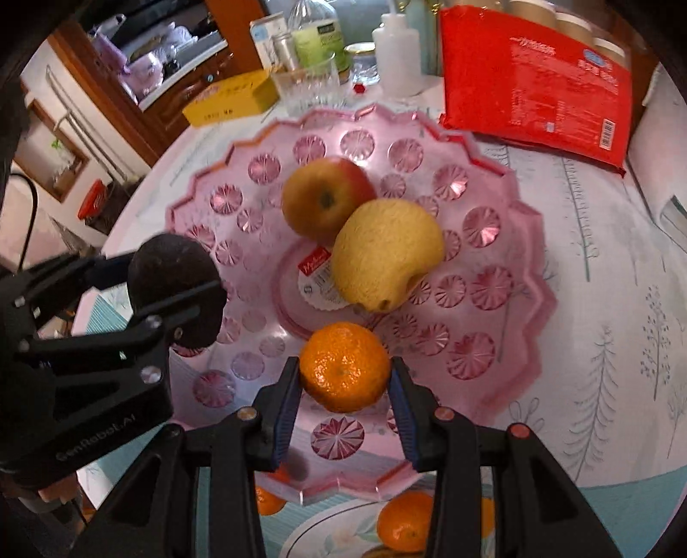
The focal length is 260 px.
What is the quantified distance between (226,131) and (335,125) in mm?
252

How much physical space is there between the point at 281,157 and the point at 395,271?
0.16m

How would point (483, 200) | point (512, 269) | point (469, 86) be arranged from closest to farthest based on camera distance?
point (512, 269)
point (483, 200)
point (469, 86)

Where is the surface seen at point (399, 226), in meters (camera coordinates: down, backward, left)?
(-0.036, -0.131, -0.029)

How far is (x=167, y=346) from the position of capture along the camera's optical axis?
8.4 cm

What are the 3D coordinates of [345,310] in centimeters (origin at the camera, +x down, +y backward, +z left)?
(1.1, -19.2, -0.1)

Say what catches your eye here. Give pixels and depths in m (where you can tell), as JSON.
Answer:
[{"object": "orange", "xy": [345, 367], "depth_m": 0.105}, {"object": "white plate", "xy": [301, 537]}, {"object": "avocado", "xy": [176, 286], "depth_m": 0.109}]

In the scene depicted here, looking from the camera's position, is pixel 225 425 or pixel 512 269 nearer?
pixel 225 425

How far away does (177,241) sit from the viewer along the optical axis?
11.3cm

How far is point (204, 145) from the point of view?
32.8 cm

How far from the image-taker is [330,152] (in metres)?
0.21

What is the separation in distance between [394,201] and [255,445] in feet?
0.44

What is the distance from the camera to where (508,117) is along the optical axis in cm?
18.5

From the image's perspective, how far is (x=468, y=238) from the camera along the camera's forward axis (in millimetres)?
160

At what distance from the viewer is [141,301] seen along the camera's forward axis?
10.3 cm

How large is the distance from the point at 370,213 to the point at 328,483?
0.14 metres

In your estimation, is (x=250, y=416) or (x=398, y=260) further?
(x=398, y=260)

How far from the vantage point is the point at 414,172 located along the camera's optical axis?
0.19 meters
